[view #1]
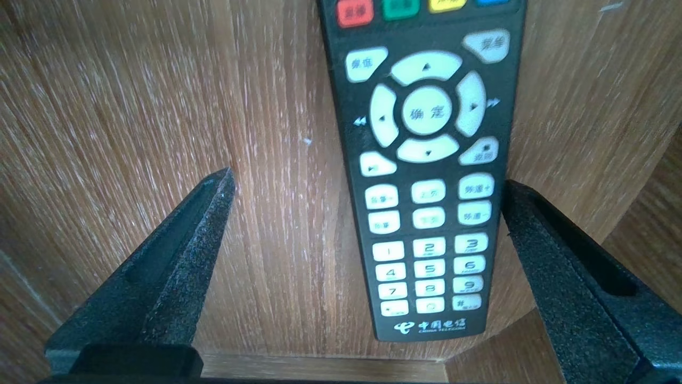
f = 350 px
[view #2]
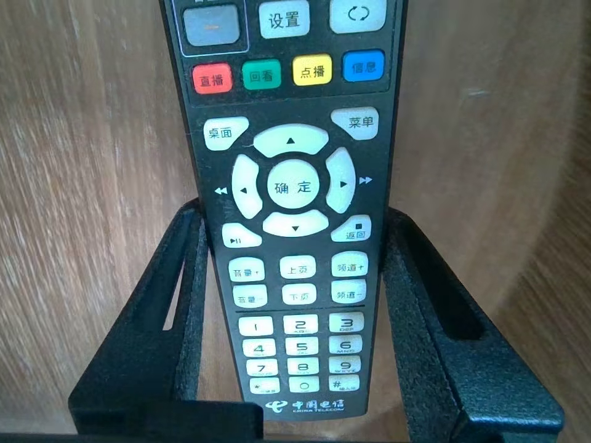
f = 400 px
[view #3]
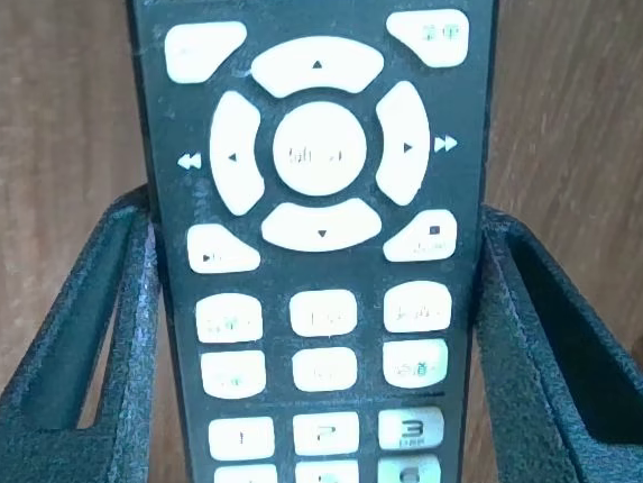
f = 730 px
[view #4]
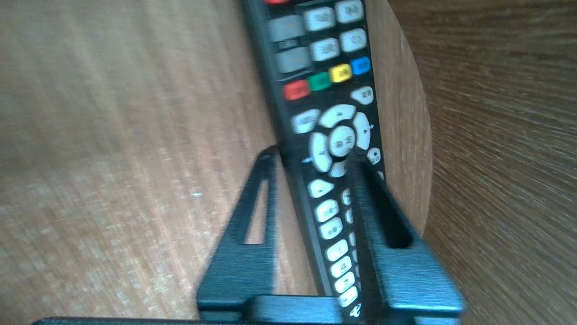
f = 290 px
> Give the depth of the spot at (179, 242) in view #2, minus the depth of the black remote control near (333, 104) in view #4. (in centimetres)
-2.5 cm
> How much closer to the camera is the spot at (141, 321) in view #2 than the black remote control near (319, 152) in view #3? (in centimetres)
2.5 cm
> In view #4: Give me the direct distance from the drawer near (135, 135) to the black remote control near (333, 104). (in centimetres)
approx. 9.1 cm
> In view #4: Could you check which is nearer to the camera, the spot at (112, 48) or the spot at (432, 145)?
the spot at (112, 48)
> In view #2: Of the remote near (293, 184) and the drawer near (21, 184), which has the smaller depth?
the remote
